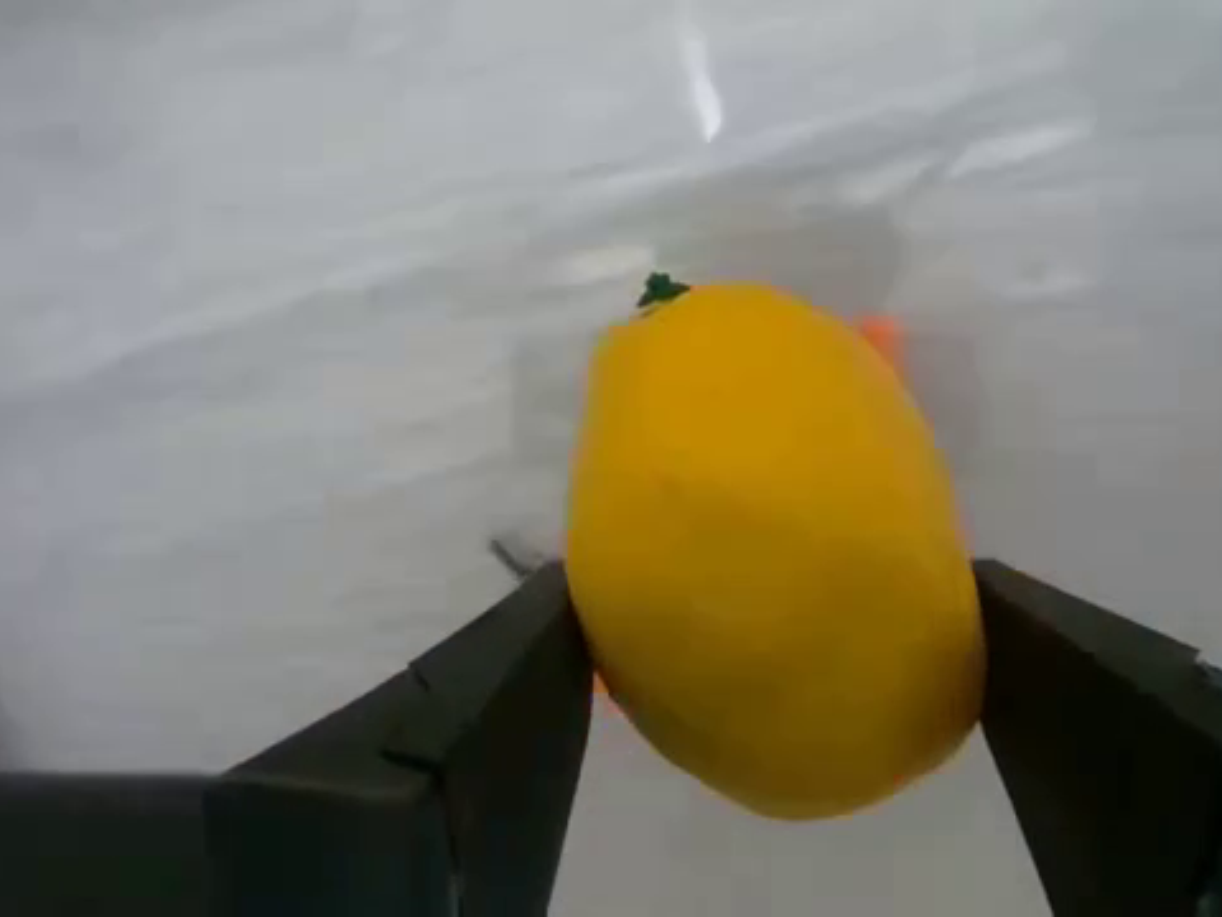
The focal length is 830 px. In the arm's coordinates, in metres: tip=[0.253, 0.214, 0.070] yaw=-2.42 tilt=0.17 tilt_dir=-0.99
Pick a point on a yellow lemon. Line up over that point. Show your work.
Yellow lemon: at (765, 551)
Going straight down, the gripper lands at: (772, 611)
Gap right in the picture ≈ -0.004 m
Gap up in the picture ≈ 0.015 m
Picture right, in the arm's axes = (cos(yaw), sin(yaw)) = (cos(-2.42), sin(-2.42)) = (-0.751, -0.661)
Picture up, in the arm's axes = (-sin(yaw), cos(yaw)) = (0.661, -0.751)
Move = gap right · picture right + gap up · picture up = -0.004 · (-0.751, -0.661) + 0.015 · (0.661, -0.751) = (0.013, -0.009) m
Target = tip + move = (0.253, 0.214) + (0.013, -0.009) = (0.266, 0.205) m
Length of the move = √(0.013² + (-0.009)²) = 0.016 m
Lined up before the move (within 0.02 m)? 0.016 < 0.02, so yes
